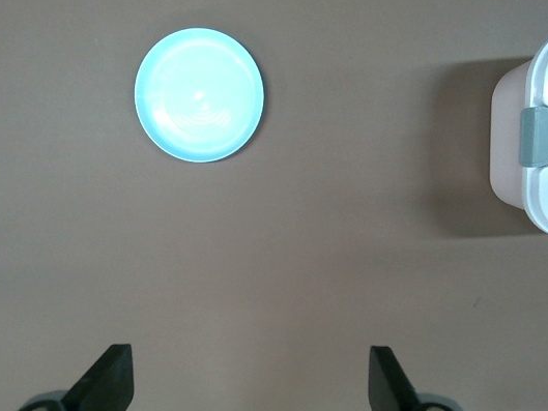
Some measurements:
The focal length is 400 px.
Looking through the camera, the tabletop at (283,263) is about 62 cm away.
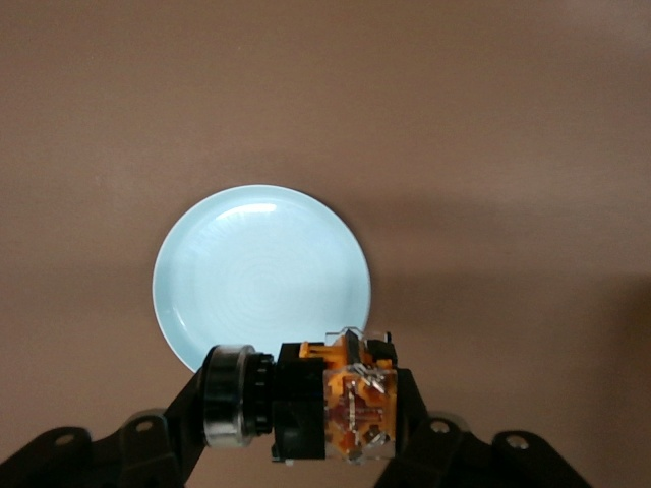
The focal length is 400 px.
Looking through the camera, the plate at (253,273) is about 35 cm away.
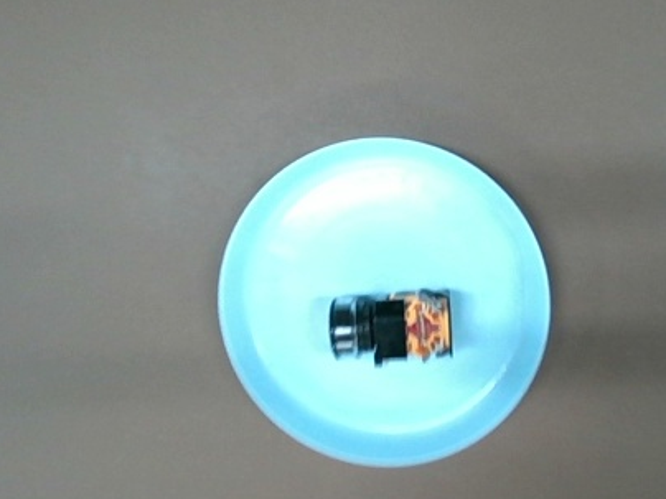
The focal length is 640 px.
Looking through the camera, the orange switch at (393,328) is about 34 cm away.
